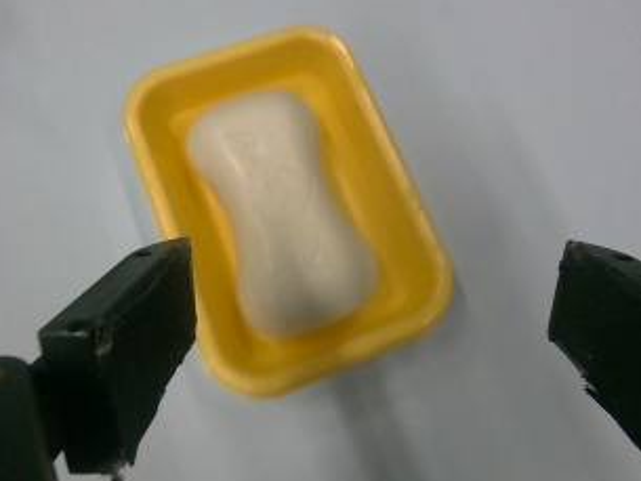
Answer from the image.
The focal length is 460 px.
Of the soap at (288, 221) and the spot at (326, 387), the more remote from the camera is the spot at (326, 387).
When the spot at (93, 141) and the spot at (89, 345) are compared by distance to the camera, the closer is the spot at (89, 345).
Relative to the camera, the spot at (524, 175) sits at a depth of 21.3 centimetres.
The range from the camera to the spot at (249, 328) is 16.8 centimetres.
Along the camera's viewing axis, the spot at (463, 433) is 18.5 centimetres out.
